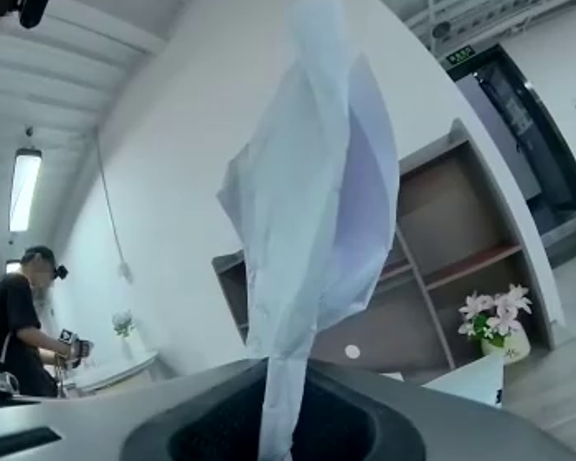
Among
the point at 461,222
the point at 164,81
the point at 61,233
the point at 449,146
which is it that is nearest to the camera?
the point at 449,146

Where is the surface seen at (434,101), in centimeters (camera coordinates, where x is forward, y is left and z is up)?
(62.0, -42.4, 37.5)

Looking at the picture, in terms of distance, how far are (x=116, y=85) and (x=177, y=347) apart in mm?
1882

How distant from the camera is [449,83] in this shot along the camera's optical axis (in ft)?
1.95

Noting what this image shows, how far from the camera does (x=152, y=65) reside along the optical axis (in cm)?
130.4

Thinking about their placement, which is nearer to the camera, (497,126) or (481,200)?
(481,200)

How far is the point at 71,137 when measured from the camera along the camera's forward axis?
1657 millimetres

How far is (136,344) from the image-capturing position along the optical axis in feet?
4.76

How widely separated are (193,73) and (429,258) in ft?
4.35

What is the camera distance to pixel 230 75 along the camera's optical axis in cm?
99.1

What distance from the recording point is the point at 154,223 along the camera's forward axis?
4.259 feet

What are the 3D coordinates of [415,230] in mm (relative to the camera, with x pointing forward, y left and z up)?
(669, -363, 1)

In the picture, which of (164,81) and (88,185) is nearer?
(164,81)

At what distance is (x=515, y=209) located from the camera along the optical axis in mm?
529

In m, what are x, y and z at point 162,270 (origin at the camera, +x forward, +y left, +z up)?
(1.279, 0.692, -0.216)

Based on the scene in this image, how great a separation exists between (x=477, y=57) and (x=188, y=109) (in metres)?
3.07

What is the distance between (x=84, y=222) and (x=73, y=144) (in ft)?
2.31

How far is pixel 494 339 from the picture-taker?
44.3 cm

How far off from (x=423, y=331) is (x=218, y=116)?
1.14m

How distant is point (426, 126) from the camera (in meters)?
0.64

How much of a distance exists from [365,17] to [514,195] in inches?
29.10

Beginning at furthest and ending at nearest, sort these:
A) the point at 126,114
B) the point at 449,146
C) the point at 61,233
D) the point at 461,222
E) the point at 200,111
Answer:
1. the point at 61,233
2. the point at 126,114
3. the point at 200,111
4. the point at 461,222
5. the point at 449,146
